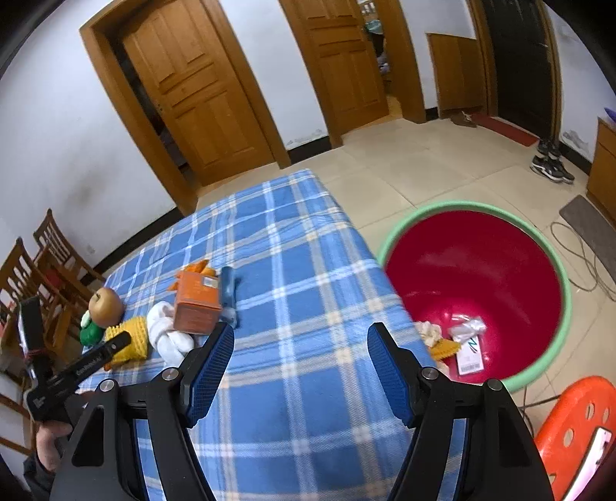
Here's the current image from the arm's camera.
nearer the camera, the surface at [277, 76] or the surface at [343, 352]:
The surface at [343, 352].
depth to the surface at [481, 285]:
32 centimeters.
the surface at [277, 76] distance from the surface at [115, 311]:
166 centimeters.
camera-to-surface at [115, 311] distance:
29 centimeters.
